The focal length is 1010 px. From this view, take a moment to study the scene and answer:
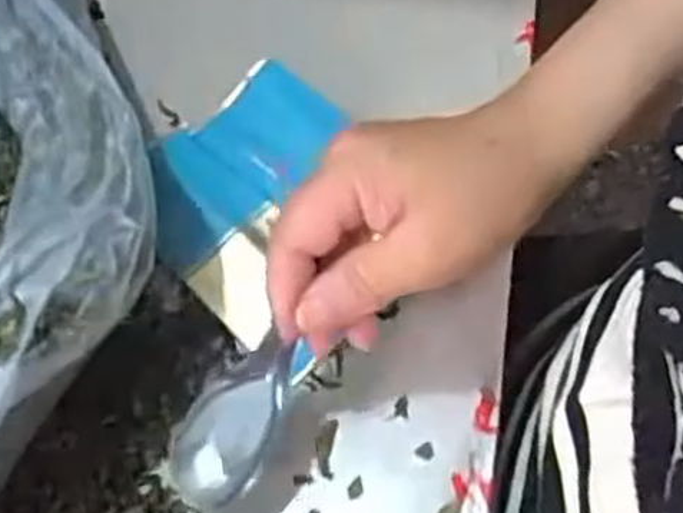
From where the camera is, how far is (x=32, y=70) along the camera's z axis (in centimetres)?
40.4

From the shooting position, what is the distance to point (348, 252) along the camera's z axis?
36.4 cm

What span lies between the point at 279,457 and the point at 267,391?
42 mm

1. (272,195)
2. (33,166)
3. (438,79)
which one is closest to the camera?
(33,166)

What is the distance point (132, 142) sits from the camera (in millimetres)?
380

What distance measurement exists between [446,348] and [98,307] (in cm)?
14.8

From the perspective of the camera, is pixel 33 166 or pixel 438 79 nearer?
pixel 33 166

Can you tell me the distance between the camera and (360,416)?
0.431 m

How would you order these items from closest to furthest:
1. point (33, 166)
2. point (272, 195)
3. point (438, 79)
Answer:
point (33, 166), point (272, 195), point (438, 79)

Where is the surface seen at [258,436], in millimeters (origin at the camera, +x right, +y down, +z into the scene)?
(-31, 68, 395)

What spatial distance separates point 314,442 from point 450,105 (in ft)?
0.634

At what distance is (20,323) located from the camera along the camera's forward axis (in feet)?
1.155

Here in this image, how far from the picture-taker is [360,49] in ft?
1.717

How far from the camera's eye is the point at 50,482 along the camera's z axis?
42.6 cm

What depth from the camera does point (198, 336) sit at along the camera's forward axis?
1.496 feet

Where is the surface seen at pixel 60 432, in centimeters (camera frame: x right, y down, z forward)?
(-11.3, 7.1, 43.1)

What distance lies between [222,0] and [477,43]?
0.456ft

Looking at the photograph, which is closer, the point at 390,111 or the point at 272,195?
the point at 272,195

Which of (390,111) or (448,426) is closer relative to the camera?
(448,426)

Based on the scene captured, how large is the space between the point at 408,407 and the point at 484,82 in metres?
0.184

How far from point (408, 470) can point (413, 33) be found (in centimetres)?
22.9

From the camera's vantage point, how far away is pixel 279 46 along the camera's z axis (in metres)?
0.534

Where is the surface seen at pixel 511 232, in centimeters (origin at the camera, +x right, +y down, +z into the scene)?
(6.0, -0.8, 35.4)
